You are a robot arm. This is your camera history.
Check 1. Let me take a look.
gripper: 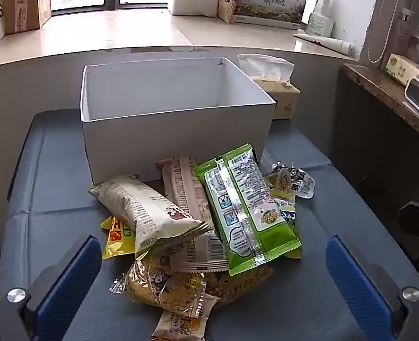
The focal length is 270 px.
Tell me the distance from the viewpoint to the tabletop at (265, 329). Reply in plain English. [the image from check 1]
Maybe 26.5 cm.

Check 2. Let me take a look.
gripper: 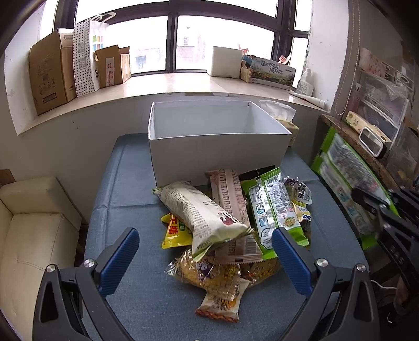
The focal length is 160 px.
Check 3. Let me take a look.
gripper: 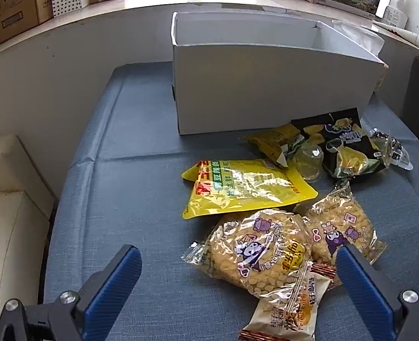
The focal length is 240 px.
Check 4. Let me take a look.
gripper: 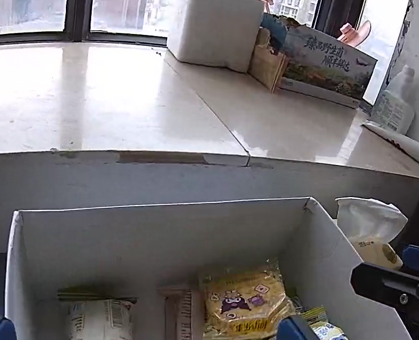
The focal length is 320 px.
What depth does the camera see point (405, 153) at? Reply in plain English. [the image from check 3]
Roughly 27.5 cm from the viewpoint.

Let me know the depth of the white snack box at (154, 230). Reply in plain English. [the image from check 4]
Roughly 26.3 cm from the viewpoint.

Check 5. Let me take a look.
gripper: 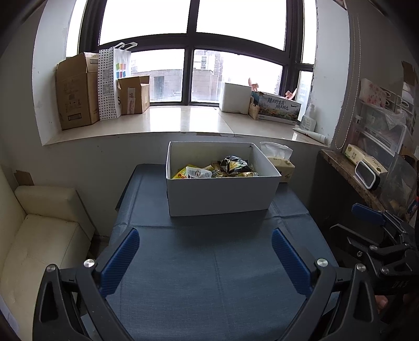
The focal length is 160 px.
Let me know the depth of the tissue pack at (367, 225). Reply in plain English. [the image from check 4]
I'd estimate 34.0 cm.

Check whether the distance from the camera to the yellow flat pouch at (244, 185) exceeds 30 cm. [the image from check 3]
No

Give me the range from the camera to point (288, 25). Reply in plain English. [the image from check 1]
Roughly 90.9 cm from the viewpoint.

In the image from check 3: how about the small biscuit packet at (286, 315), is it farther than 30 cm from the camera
No

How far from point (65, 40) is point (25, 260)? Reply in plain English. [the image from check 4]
About 63.8 cm apart.

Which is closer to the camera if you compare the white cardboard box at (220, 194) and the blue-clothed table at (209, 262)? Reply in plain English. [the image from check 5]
The blue-clothed table is closer.

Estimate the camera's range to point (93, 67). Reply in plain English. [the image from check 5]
Maybe 49.1 cm.

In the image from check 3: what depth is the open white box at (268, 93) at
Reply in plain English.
That's 26.9 cm.

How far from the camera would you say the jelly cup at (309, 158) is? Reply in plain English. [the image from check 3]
I'd say 24.2 cm.

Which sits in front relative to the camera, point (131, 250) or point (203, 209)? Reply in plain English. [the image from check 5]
Point (131, 250) is the nearer one.

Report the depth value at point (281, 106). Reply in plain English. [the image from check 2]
Depth: 42.4 cm.

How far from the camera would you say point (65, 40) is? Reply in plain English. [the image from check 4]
It's roughly 67.4 cm from the lens.

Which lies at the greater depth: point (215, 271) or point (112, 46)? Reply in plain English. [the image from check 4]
point (112, 46)

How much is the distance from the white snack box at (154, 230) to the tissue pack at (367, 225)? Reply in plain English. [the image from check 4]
My estimate is 24.9 cm.

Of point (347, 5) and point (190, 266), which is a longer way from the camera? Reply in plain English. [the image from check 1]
Point (347, 5), it's more distant.

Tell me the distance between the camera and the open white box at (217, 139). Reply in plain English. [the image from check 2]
Around 26.8 cm.

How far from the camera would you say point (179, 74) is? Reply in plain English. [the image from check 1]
That's 53.1 cm.

